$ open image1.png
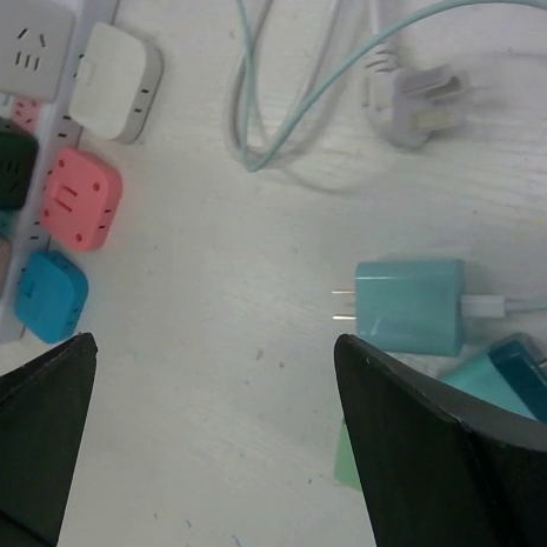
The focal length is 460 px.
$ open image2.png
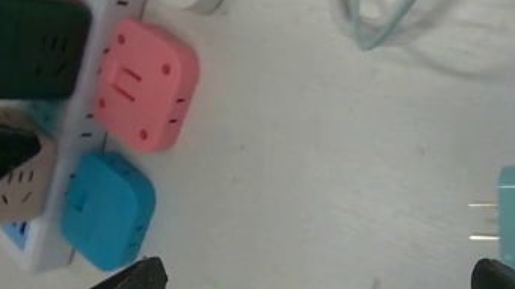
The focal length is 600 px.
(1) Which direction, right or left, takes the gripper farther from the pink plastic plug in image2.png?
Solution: right
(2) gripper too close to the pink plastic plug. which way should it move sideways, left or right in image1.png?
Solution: right
